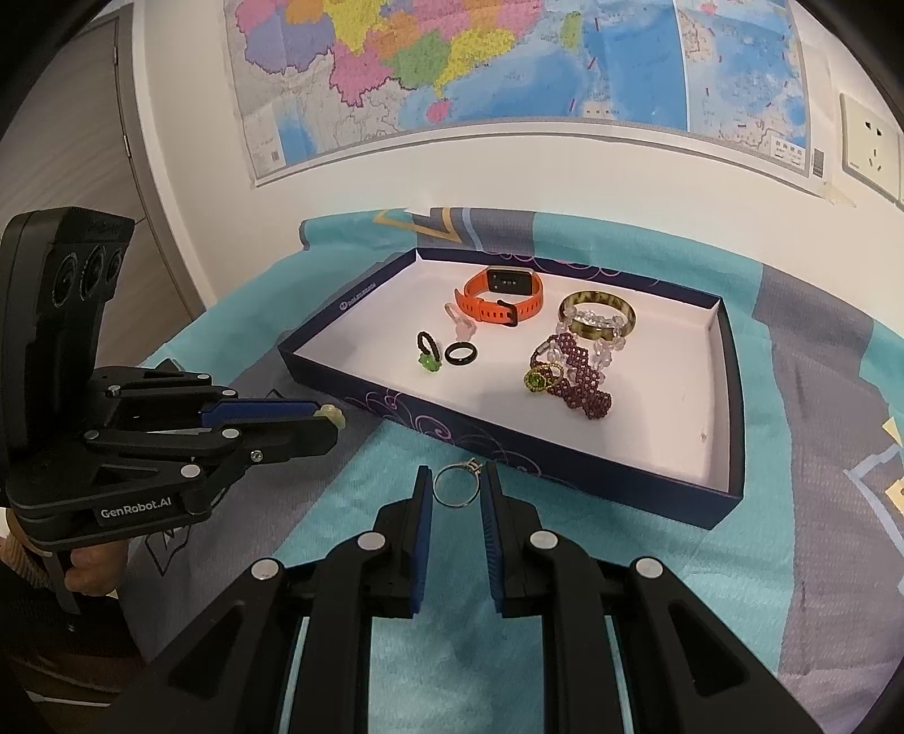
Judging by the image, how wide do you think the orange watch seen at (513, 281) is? 7.0 centimetres, roughly.
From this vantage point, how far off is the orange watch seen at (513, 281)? Roughly 28.4 centimetres from the viewpoint.
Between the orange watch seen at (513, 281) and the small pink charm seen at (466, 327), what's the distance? roughly 7.1 centimetres
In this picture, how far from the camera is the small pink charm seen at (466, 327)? 25.1 centimetres or so.
